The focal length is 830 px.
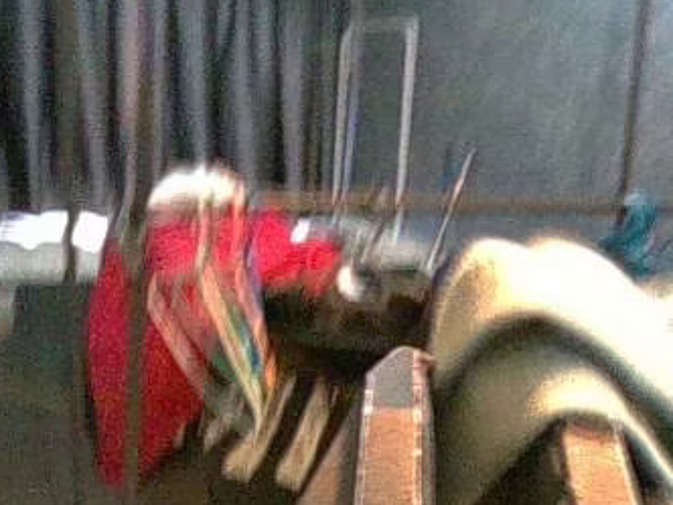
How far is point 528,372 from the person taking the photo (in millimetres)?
85

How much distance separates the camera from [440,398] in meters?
0.093

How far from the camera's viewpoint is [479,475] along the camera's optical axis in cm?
8.5

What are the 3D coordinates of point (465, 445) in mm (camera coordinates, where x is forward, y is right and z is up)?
(88, 14, -21)

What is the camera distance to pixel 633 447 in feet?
0.253

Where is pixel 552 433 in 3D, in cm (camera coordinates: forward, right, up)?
(7.9, 2.1, -1.8)

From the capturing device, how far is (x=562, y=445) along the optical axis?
77 mm

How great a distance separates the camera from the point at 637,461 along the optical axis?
0.076 meters

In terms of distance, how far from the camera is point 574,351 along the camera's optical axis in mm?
86

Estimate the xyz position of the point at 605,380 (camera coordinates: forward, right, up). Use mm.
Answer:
(83, 28, -13)

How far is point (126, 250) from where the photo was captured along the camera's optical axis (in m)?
1.107

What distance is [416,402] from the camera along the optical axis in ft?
0.265
